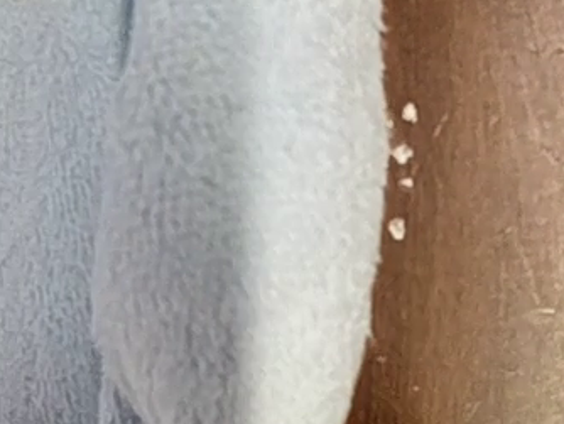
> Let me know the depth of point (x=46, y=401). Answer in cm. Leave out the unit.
10.3
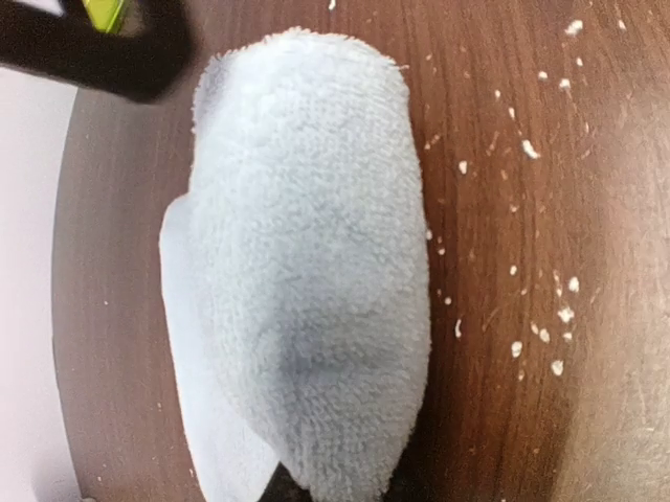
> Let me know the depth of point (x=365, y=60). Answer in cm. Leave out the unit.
6.8
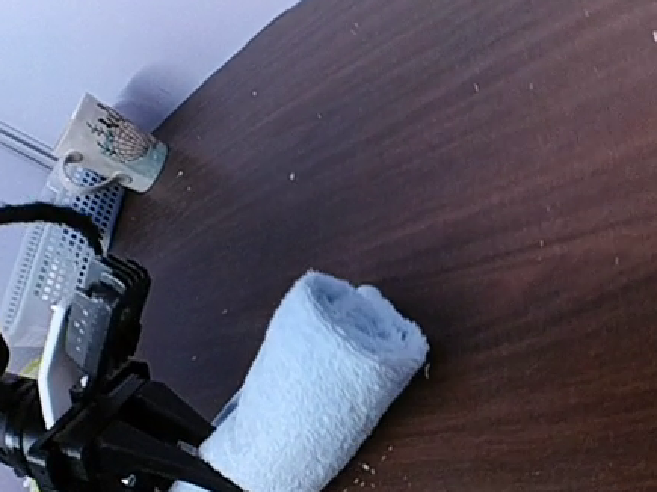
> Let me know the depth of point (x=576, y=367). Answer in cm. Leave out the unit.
17.2
